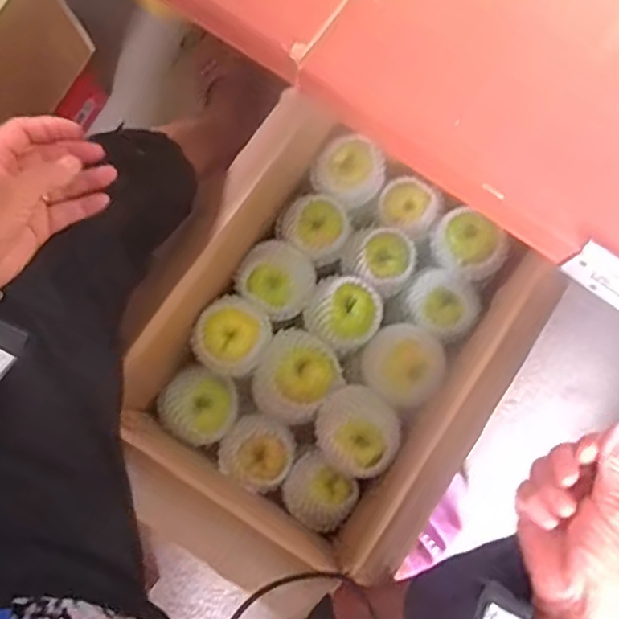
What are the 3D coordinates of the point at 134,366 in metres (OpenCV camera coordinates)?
(-0.158, 0.052, 0.558)

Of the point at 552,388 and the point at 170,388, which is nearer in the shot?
the point at 170,388

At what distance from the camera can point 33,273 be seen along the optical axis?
473 mm

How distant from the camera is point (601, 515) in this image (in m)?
0.35

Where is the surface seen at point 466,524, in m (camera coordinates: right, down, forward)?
(0.191, 0.261, 0.751)

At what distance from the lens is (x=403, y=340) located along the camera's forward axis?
62.0 centimetres

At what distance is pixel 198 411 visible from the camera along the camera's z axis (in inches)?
26.16

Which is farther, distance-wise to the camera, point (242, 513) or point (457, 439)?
point (242, 513)

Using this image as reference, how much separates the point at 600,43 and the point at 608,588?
38.1 centimetres

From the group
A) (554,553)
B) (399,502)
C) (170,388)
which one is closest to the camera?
(554,553)

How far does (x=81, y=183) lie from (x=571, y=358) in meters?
0.64

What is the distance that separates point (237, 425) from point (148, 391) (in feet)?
0.36

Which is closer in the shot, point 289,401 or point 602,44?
point 602,44

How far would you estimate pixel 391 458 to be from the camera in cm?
61.0

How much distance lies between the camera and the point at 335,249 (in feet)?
2.19

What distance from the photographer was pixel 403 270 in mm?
658

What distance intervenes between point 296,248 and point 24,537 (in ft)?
1.22

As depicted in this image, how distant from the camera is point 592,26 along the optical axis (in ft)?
1.53

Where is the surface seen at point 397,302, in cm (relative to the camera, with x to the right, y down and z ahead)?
(9.7, -0.8, 68.0)

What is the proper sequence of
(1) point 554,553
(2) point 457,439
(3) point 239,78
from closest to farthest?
1. (1) point 554,553
2. (2) point 457,439
3. (3) point 239,78

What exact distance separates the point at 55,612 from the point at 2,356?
0.545ft

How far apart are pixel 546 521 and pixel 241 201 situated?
37.2 centimetres

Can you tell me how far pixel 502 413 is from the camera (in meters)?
0.80
